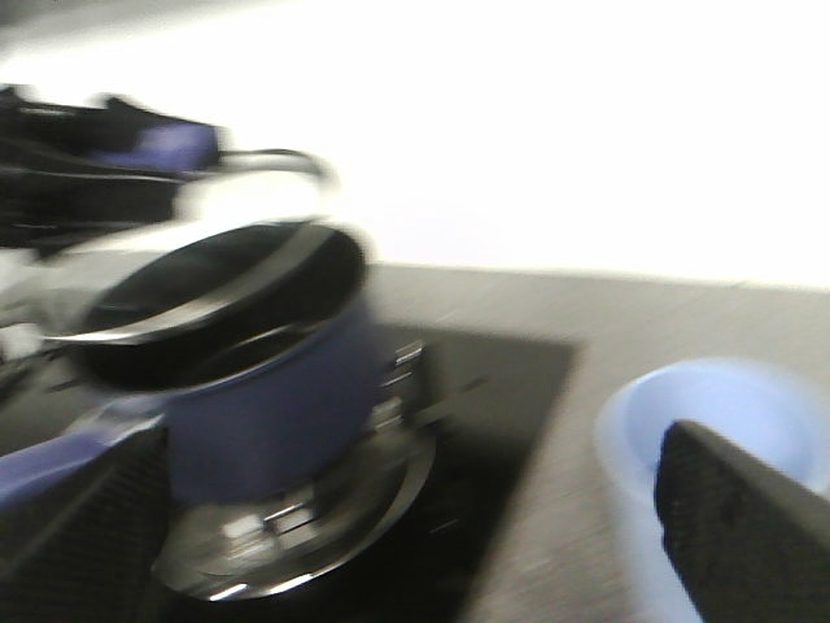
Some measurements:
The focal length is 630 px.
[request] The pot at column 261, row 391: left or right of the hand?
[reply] Looks like left.
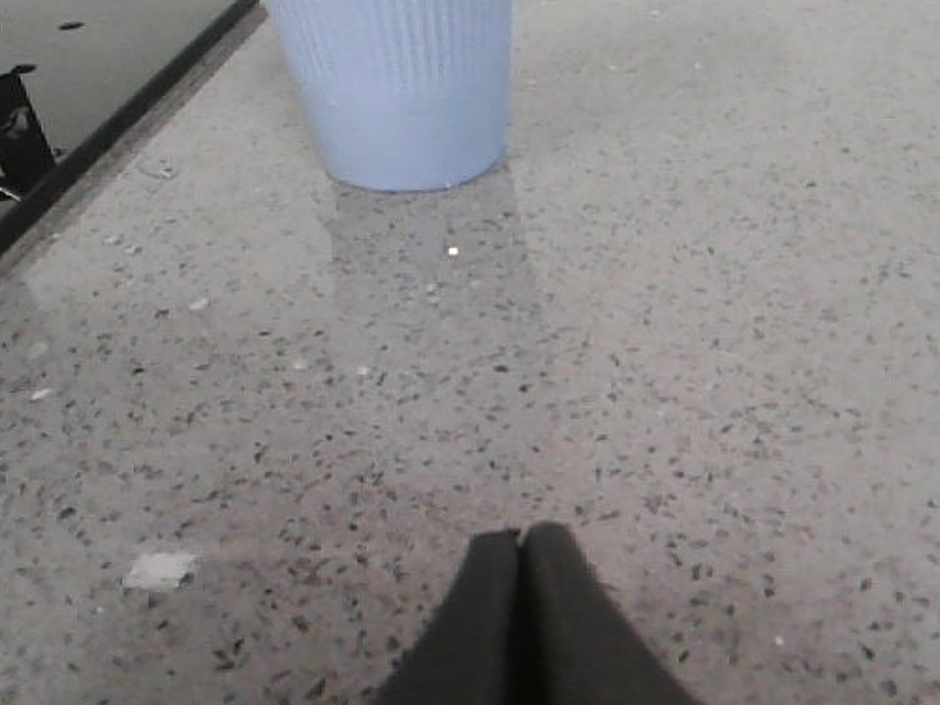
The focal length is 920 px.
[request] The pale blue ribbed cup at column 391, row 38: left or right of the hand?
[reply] Looks like left.
